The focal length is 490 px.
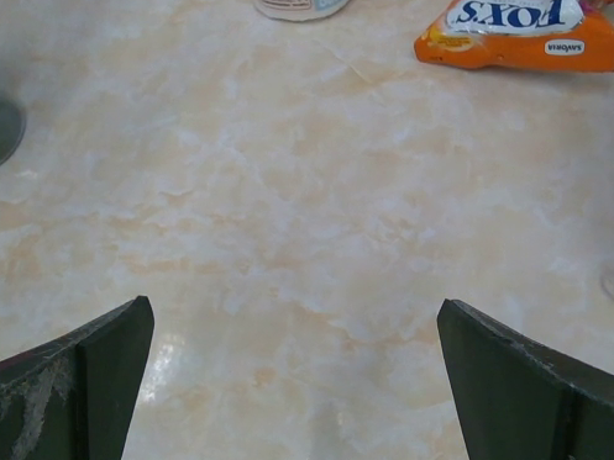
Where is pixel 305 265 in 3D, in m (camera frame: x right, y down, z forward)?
(-0.001, 0.025, 0.338)

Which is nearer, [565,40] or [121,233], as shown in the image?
[565,40]

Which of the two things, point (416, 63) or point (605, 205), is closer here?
point (605, 205)

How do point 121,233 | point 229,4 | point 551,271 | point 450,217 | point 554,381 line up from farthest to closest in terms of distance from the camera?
1. point 229,4
2. point 121,233
3. point 450,217
4. point 551,271
5. point 554,381

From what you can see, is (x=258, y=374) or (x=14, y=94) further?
(x=14, y=94)

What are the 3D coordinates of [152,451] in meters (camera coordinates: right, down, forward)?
(-0.100, 0.144, 0.307)

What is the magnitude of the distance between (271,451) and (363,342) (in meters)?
0.089

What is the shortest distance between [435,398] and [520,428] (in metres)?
0.207

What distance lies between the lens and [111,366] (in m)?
0.116

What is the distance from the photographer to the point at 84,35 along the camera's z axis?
47.3 centimetres

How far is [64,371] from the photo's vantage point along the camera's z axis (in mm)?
93

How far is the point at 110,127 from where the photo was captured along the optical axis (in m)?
0.421

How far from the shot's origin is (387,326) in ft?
1.022

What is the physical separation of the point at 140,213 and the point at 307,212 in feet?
0.438

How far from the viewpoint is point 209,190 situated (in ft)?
1.236

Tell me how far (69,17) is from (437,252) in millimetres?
429

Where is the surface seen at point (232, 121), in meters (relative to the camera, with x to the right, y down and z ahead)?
(-0.061, -0.089, 0.399)

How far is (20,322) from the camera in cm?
36.2

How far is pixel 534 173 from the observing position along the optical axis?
334 mm

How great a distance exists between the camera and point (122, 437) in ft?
0.404

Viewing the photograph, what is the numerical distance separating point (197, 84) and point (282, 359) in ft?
0.817

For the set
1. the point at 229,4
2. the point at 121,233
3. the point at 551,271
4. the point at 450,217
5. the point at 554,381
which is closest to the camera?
the point at 554,381

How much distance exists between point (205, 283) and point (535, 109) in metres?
0.271
